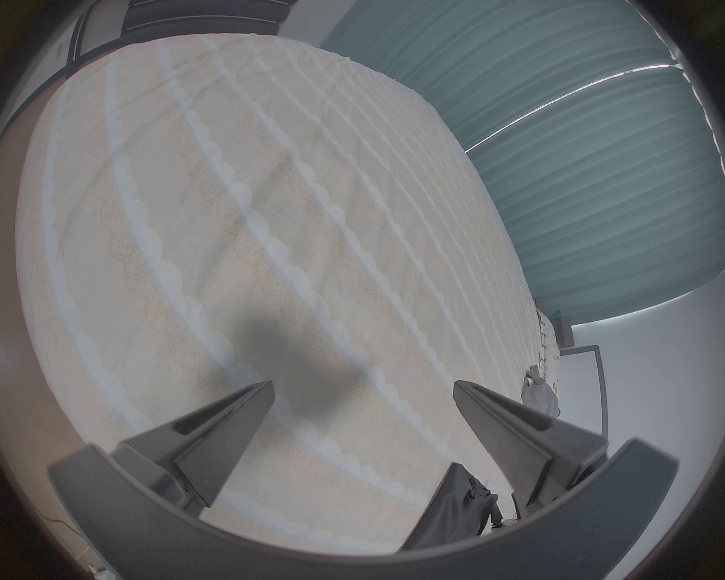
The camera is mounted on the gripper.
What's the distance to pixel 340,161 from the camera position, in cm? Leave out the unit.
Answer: 21.2
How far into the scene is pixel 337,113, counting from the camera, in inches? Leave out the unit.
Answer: 9.4
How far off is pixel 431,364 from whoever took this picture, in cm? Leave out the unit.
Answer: 22.8
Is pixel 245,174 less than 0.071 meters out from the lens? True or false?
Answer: False
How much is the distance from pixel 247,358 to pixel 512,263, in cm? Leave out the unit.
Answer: 106.2
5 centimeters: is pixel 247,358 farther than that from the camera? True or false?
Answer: True
